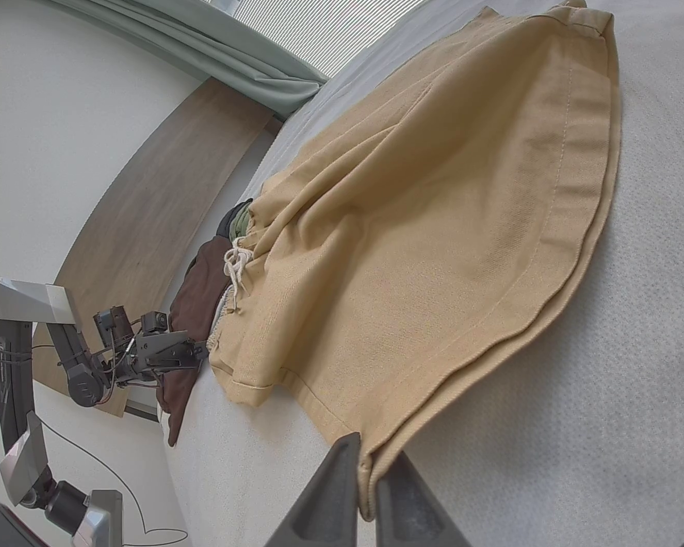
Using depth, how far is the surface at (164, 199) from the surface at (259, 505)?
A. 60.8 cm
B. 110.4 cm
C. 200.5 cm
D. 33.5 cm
B.
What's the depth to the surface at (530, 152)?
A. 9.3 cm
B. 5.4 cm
A.
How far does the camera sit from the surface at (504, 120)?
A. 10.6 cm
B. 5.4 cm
A.
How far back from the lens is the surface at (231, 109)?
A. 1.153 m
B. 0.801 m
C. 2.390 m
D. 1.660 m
A.
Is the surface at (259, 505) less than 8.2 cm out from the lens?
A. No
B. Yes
A.
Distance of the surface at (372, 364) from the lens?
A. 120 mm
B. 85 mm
A.
